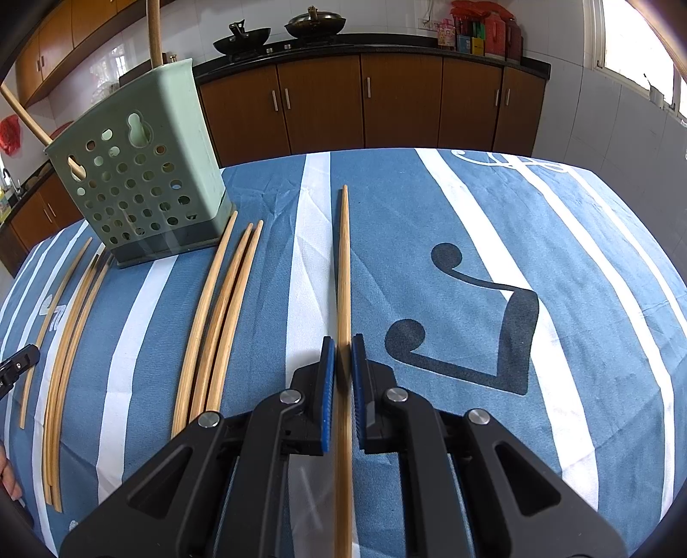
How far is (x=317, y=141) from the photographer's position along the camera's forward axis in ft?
3.936

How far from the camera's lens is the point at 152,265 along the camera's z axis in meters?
0.186

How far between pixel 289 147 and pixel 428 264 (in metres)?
1.264

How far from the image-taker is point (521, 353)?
0.119 metres

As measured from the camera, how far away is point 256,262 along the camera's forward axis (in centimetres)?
17.7

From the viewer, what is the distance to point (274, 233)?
19.6 centimetres

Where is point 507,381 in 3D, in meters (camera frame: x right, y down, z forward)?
(0.085, 0.053, 0.110)

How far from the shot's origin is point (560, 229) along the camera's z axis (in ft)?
0.611

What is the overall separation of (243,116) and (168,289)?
47.66 inches

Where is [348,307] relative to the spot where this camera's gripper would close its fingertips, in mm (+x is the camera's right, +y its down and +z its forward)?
(2, -21, 14)

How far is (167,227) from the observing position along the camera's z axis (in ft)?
0.564

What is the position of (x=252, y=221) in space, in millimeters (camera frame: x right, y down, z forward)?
(-75, -47, 208)

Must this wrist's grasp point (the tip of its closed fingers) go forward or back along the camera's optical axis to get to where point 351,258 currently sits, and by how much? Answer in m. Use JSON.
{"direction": "forward", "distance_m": 0.045}

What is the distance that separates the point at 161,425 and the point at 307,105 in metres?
1.299

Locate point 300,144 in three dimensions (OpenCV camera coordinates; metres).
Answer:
(-0.214, -0.671, 1.200)

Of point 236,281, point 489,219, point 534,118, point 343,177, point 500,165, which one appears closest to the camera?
point 236,281

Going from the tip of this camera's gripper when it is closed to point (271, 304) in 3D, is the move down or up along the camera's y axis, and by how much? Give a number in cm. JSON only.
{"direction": "up", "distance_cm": 2.1}

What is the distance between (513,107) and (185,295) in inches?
68.51

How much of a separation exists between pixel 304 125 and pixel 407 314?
126.2 cm

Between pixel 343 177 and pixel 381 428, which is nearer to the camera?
pixel 381 428

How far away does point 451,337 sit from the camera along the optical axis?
13.1cm

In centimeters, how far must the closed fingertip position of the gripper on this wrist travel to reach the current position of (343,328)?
1.2

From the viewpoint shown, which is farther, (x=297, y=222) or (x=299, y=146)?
(x=299, y=146)

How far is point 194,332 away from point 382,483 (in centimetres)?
12.8

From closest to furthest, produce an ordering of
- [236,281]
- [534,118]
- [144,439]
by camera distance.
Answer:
[144,439] < [236,281] < [534,118]

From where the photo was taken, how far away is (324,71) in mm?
922

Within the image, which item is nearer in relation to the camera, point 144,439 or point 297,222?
point 144,439
